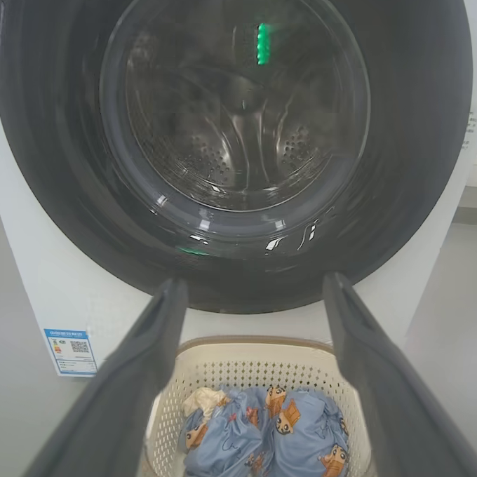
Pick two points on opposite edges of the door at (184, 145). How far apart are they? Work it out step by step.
Actual span ≈ 48.7 cm
Opposite edges: (10, 145), (462, 145)
Span in pixels = 462 − 10 = 452 px
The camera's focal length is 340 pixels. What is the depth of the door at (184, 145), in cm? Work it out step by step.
Depth = focal length × actual span ÷ span in pixels = 340 × 48.7 ÷ 452 = 36.6 cm
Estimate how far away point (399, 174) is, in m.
0.389
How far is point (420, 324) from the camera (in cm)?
83.4
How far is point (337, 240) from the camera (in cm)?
43.5
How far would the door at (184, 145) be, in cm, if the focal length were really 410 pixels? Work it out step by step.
Depth = focal length × actual span ÷ span in pixels = 410 × 48.7 ÷ 452 = 44.2 cm
